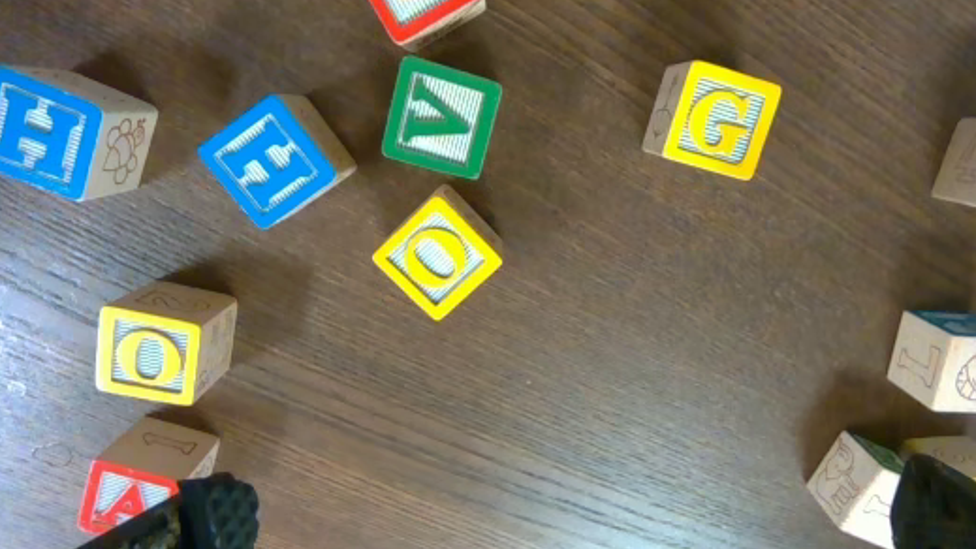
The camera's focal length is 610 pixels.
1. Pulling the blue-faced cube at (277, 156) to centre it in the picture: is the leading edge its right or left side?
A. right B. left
A.
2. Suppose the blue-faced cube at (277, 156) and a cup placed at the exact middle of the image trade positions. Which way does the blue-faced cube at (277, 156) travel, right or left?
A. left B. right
B.
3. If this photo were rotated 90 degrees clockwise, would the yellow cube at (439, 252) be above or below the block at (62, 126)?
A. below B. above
A.
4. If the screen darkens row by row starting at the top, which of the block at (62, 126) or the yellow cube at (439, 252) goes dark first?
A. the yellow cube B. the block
B.
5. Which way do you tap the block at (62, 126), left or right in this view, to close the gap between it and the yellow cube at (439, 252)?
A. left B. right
B.
